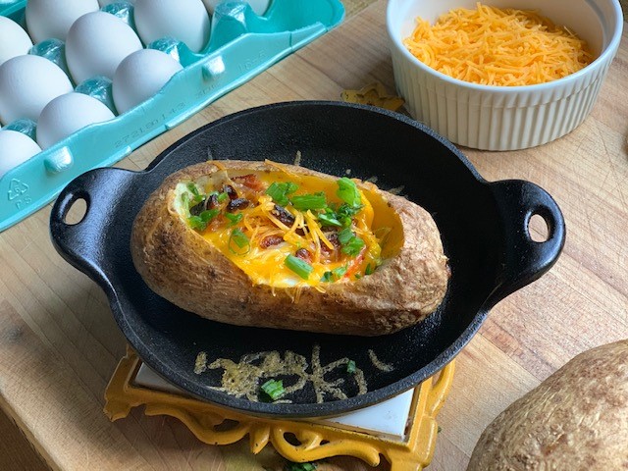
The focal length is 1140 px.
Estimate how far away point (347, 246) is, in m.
0.524
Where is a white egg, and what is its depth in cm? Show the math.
Position in the image: (98, 45)
Opposite edges: (68, 67), (128, 25)
Span in the image = √((128 - 68)² + (67 - 25)²) = 73 px
Physical span ≈ 4.5 cm
Depth = focal length × physical span / span in the image = 1140 × 4.5 / 73 = 70.3 cm
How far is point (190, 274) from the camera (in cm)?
52.4
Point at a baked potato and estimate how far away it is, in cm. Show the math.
Position in the image: (289, 249)
Opposite edges: (133, 226), (448, 273)
Span in the image = √((448 - 133)² + (273 - 226)²) = 318 px
Physical span ≈ 14.8 cm
Depth = focal length × physical span / span in the image = 1140 × 14.8 / 318 = 53.1 cm
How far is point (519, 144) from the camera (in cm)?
64.3
